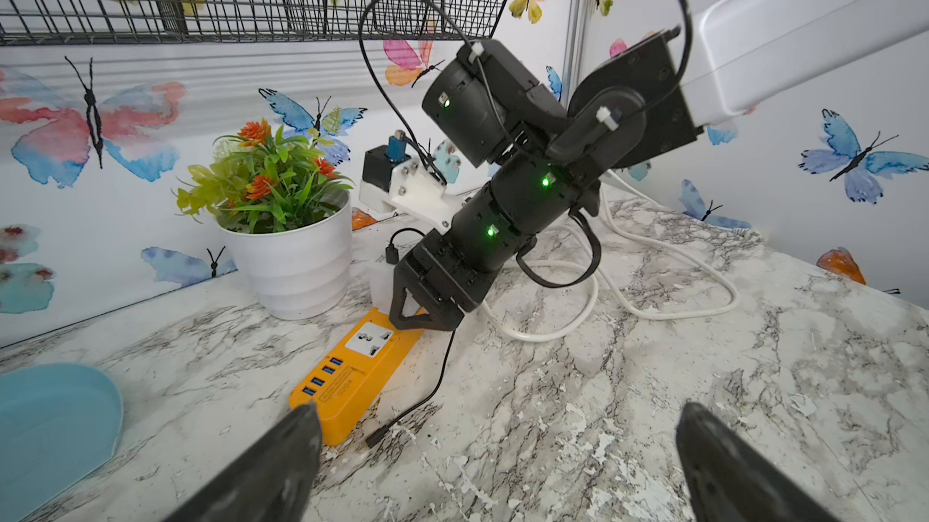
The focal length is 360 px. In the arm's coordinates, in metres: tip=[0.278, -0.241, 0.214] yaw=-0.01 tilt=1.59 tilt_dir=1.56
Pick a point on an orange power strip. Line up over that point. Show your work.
Orange power strip: at (352, 376)
Spot straight below the gripper: below the picture
Error right in the picture ≈ -0.110 m
Error up in the picture ≈ 0.156 m
Picture right, in the arm's axes = (cos(yaw), sin(yaw)) = (cos(-0.01), sin(-0.01)) = (1.000, -0.010)
Picture up, in the arm's axes = (-sin(yaw), cos(yaw)) = (0.010, 1.000)
Move = error right · picture right + error up · picture up = -0.110 · (1.000, -0.010) + 0.156 · (0.010, 1.000) = (-0.108, 0.157) m
Goal = tip + move = (0.278, -0.241) + (-0.108, 0.157) = (0.170, -0.084) m
Distance to move = √((-0.108)² + 0.157²) = 0.191 m
Lined up before the move (within 0.02 m)? 0.191 ≥ 0.02, so no
